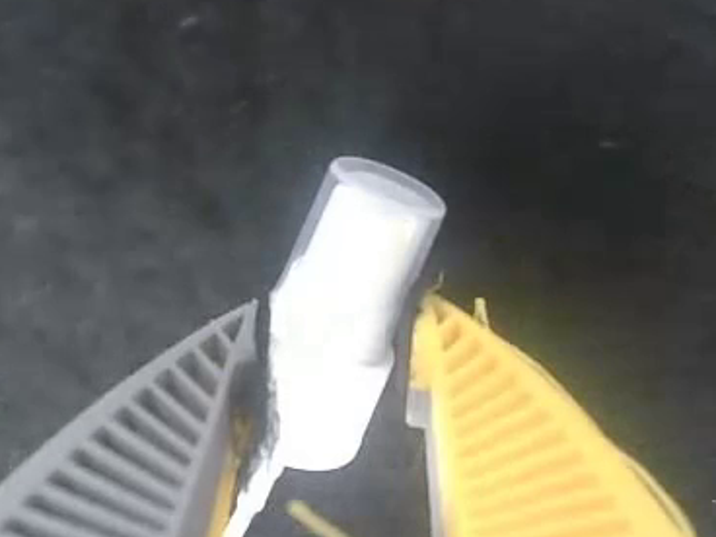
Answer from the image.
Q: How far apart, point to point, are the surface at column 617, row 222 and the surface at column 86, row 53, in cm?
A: roughly 8.8cm
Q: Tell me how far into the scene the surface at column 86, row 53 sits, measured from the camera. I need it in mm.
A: I'd estimate 140mm.
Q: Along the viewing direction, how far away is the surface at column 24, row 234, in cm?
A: Approximately 15.0cm.
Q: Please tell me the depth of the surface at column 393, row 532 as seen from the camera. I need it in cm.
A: Estimated at 15.6cm.
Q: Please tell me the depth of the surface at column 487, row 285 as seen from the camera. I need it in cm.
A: Roughly 14.3cm from the viewpoint.
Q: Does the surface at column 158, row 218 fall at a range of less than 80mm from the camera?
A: No
